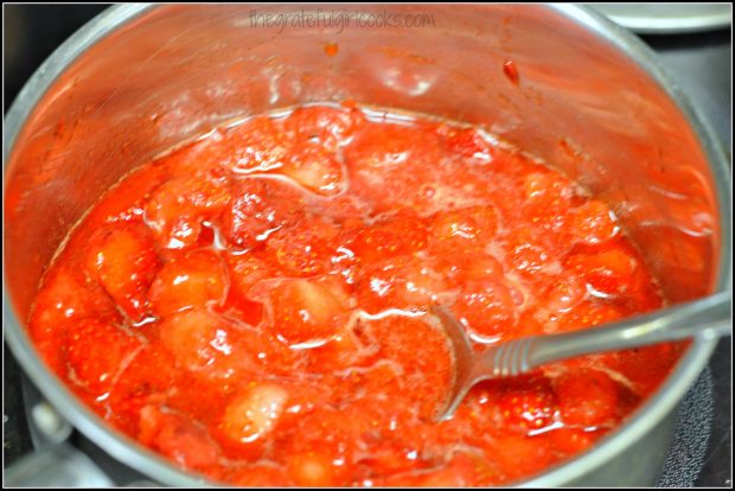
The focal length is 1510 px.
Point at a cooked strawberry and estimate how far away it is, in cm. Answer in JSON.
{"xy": [65, 312], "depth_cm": 46.5}
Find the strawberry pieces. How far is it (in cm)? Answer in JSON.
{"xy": [123, 266], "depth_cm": 47.4}
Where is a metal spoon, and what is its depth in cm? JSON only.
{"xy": [577, 343], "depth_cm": 41.2}
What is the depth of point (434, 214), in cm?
50.4
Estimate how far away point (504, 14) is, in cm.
49.2
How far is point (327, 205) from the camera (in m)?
0.507
